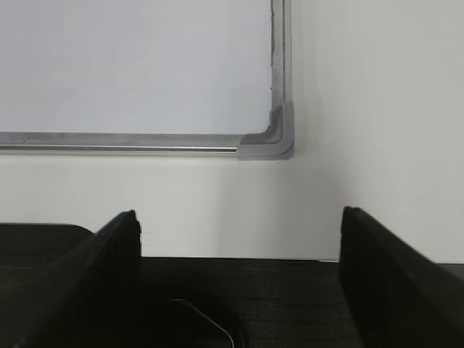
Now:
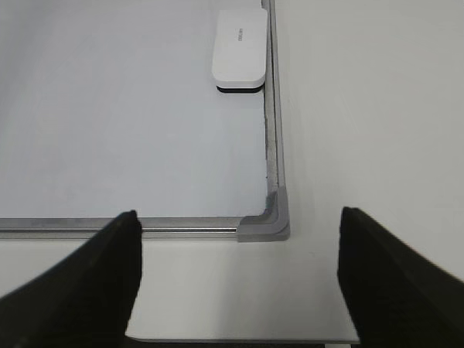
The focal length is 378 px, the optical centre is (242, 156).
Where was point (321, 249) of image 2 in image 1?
[327, 169]
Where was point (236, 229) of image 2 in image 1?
[236, 149]
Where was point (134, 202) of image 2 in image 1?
[124, 114]
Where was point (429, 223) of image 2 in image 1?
[447, 142]
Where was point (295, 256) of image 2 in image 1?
[299, 177]
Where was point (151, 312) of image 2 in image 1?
[150, 231]
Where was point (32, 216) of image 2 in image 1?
[13, 129]
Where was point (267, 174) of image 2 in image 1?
[272, 84]
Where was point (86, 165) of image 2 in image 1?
[64, 70]
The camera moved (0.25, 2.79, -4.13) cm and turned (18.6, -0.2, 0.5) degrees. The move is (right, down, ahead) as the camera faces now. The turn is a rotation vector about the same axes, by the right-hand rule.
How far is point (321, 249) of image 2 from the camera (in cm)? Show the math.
Same point in image 1: (327, 169)
Lens distortion: small
Corrected for the turn = (327, 169) rotated by (-18.6, 0.2, -0.5) degrees = (335, 297)
Disparity in y = 297 - 249 = 48 px
Pixels from centre = 297 - 156 = 141 px
Depth = (focal length × move down - pixels from centre × move ahead) / disparity = (378 × 2.79 - 141 × (-4.13)) / 48 = (1054.62 - (-582.33)) / 48 = 1636.95 / 48 = 34.1 cm
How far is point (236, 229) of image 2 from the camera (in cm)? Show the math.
Same point in image 1: (236, 149)
Lens distortion: small
Corrected for the turn = (236, 149) rotated by (-18.6, 0.2, -0.5) degrees = (238, 276)
Disparity in y = 276 - 229 = 47 px
Pixels from centre = 276 - 156 = 120 px
Depth = (focal length × move down - pixels from centre × move ahead) / disparity = (378 × 2.79 - 120 × (-4.13)) / 47 = (1054.62 - (-495.6)) / 47 = 1550.22 / 47 = 33.0 cm
